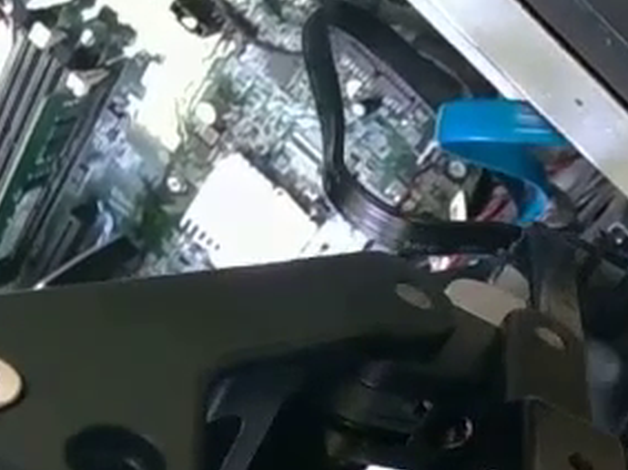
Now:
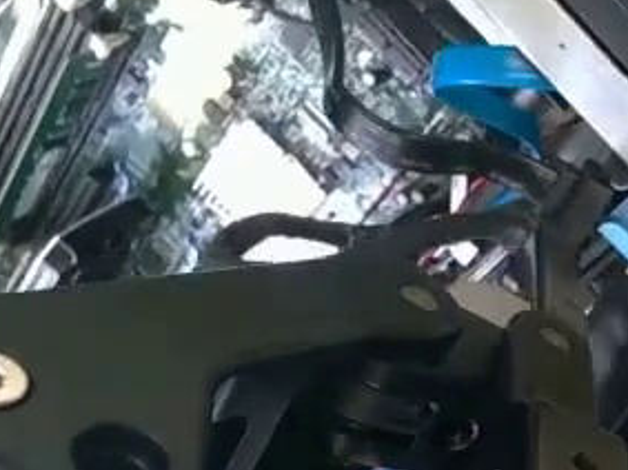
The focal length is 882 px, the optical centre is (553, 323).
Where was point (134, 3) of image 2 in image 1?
[111, 37]
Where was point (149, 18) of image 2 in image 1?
[128, 51]
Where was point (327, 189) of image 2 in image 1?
[318, 221]
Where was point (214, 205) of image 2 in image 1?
[202, 240]
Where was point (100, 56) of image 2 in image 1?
[79, 93]
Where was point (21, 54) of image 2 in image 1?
out of view
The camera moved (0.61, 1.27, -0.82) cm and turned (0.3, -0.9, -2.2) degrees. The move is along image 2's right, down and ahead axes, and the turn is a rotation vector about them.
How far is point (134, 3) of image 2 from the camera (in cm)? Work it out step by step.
In image 1: (111, 37)
Lens distortion: small
Without the rotation = (111, 37) rotated by (-0.3, 0.9, 2.2) degrees = (140, 28)
Shift in y = 28 − 3 = 25 px
Pixels from centre = 28 − 323 = -295 px
Depth = (focal length × move down − pixels from centre × move ahead) ÷ shift = (882 × 1.27 − (-295) × (-0.82)) ÷ 25 = (1120.14 − 241.9) ÷ 25 = 878.24 ÷ 25 = 35.1 cm
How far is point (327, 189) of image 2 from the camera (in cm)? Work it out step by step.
In image 1: (318, 221)
Lens distortion: small
Without the rotation = (318, 221) rotated by (-0.3, 0.9, 2.2) degrees = (337, 217)
Shift in y = 217 − 189 = 28 px
Pixels from centre = 217 − 323 = -106 px
Depth = (focal length × move down − pixels from centre × move ahead) ÷ shift = (882 × 1.27 − (-106) × (-0.82)) ÷ 28 = (1120.14 − 86.92) ÷ 28 = 1033.22 ÷ 28 = 36.9 cm
